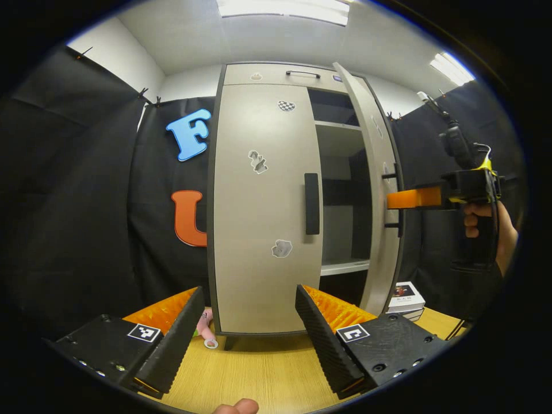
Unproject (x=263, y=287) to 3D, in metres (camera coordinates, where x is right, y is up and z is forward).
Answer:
(-0.025, -0.208, 0.375)

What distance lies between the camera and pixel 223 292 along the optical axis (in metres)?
0.363

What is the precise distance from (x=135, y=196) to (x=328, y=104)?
932 mm

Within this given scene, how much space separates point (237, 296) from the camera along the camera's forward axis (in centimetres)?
36.6

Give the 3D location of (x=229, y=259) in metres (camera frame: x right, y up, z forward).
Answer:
(-0.098, -0.128, 0.369)

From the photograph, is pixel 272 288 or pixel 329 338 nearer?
pixel 329 338

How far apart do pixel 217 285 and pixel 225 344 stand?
31.1 centimetres

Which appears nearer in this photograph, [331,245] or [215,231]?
[215,231]

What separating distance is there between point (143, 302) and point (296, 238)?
864 millimetres

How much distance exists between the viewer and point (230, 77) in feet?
1.305

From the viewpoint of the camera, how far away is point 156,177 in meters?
0.740

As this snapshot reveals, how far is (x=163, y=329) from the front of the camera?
65mm

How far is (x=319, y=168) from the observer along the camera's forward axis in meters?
0.404

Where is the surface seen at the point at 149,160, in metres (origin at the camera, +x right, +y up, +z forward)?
(-0.629, 0.274, 0.724)

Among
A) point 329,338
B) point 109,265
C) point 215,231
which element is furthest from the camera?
point 109,265

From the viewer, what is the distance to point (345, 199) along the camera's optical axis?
2.327 ft

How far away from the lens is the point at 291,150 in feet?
1.313

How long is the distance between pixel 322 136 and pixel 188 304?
55.1 centimetres

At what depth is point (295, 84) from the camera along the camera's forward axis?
16.41 inches

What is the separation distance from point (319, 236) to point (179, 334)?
0.358 metres

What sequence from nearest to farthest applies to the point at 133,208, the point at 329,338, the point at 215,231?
the point at 329,338
the point at 215,231
the point at 133,208

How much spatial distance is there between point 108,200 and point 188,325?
77.9cm
